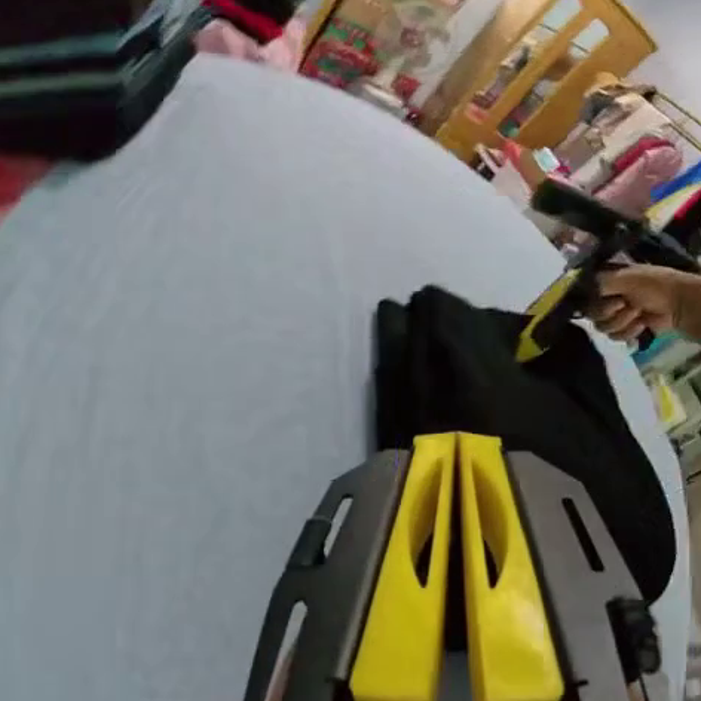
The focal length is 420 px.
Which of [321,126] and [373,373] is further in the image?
[321,126]

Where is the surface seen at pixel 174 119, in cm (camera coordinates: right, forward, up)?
(-21.4, 44.9, 27.2)

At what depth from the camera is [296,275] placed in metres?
0.36

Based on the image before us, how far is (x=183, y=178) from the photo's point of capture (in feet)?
1.26

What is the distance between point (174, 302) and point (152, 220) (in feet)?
0.31

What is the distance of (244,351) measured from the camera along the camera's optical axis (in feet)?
0.94

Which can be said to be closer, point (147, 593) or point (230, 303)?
point (147, 593)

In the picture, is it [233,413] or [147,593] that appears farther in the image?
[233,413]

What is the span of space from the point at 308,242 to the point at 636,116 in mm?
2425

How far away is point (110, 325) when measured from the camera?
256mm

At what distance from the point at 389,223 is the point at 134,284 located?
0.30 meters

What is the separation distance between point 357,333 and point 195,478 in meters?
0.18

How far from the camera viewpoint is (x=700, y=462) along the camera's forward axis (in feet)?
4.79

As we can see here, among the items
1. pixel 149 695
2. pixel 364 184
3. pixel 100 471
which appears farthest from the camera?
pixel 364 184

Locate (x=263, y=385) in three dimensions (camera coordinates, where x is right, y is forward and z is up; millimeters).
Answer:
(-57, 277, -21)

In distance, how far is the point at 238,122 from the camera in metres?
0.50

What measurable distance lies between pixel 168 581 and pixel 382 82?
7.803ft

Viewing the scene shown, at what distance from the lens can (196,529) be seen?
0.656ft

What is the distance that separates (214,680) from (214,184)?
0.40 metres

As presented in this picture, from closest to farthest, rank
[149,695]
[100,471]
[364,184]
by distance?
1. [149,695]
2. [100,471]
3. [364,184]

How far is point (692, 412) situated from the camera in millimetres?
1355

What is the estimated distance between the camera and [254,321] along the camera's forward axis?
1.011 ft

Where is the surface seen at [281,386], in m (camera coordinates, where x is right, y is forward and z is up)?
(-0.046, 0.281, -0.023)
